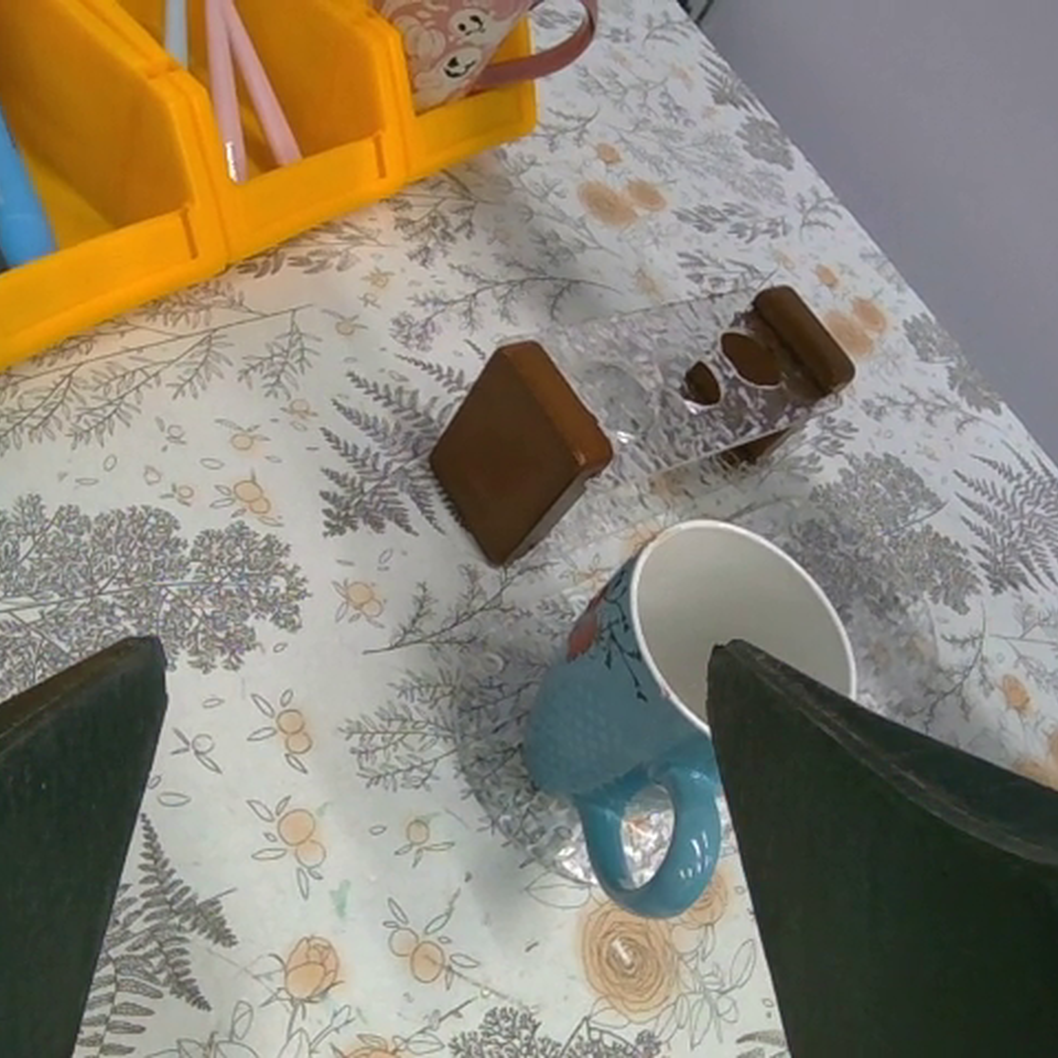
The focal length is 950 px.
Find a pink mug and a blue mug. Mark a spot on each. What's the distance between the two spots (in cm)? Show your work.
Pink mug: at (450, 56), depth ≈ 46.9 cm
Blue mug: at (710, 589), depth ≈ 32.7 cm
Offset across the image ≈ 27.3 cm
Depth offset = 46.9 - 32.7 = 14.2 cm
Straight-line distance = √(offset across the image² + depth offset²) = √(27.3² + 14.2²) = 30.8 cm
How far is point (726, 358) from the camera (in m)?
0.435
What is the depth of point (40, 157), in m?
0.418
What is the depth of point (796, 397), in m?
0.446
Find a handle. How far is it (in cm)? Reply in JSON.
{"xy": [671, 891], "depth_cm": 26.2}
